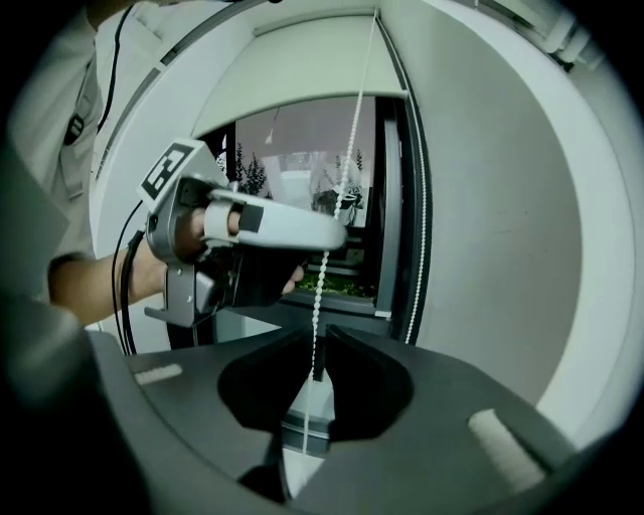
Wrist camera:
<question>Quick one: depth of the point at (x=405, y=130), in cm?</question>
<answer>It's 26.4 centimeters away.</answer>
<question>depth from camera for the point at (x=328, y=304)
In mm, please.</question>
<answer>Around 307 millimeters.</answer>
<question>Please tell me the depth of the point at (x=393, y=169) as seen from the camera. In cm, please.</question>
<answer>Close to 28.5 centimeters.</answer>
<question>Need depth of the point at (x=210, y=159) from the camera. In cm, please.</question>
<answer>It's about 9.1 centimeters away.</answer>
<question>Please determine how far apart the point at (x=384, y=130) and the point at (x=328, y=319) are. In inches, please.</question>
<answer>I'd say 17.9 inches.</answer>
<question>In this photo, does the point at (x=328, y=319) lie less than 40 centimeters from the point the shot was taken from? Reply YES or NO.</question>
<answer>YES</answer>
